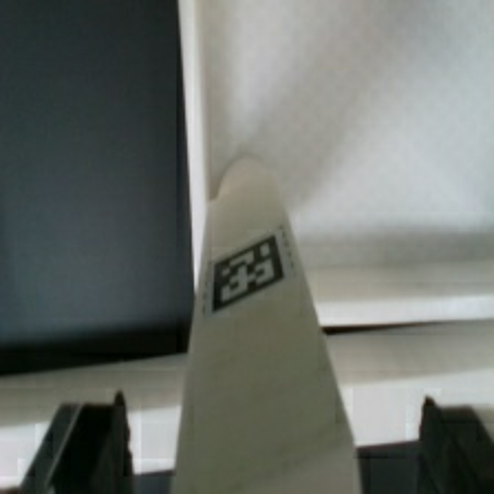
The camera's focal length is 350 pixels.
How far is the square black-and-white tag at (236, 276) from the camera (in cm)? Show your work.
Real span ≈ 2.2 cm
Edges: (212, 289), (279, 255)
Span in the image = √((279 − 212)² + (289 − 255)²) = 75 px
Depth = focal length × real span ÷ span in the image = 350 × 2.2 ÷ 75 = 10.3 cm
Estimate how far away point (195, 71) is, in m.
0.15
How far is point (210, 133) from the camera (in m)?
0.17
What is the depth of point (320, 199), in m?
0.18
